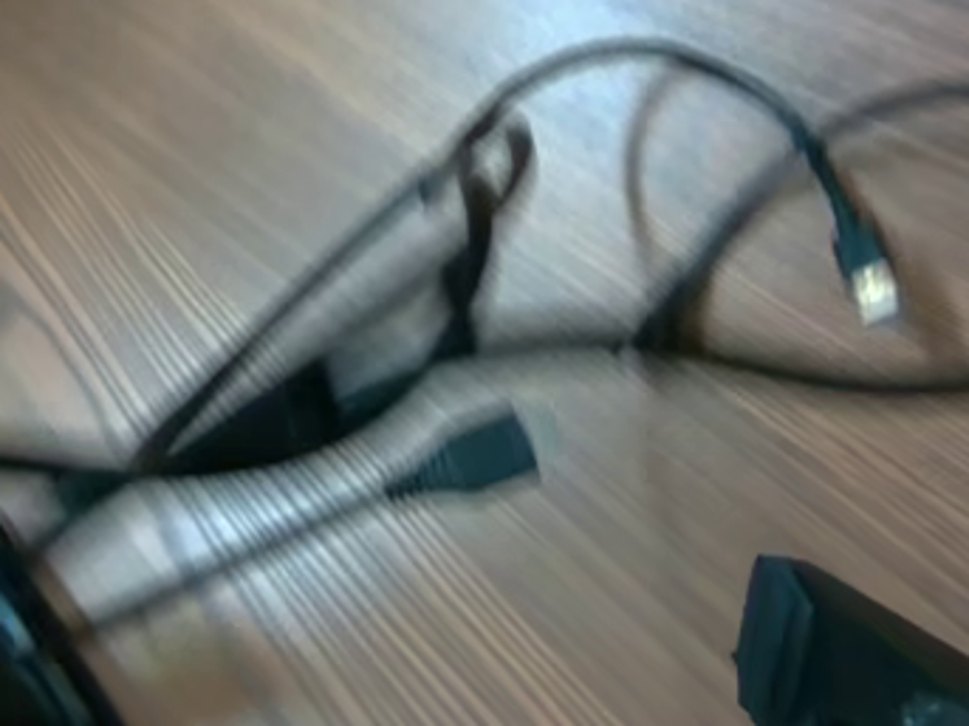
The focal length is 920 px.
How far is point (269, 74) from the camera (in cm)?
48.9
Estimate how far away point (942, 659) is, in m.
0.071
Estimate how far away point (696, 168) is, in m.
0.352
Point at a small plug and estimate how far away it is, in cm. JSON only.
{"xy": [863, 255], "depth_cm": 31.4}
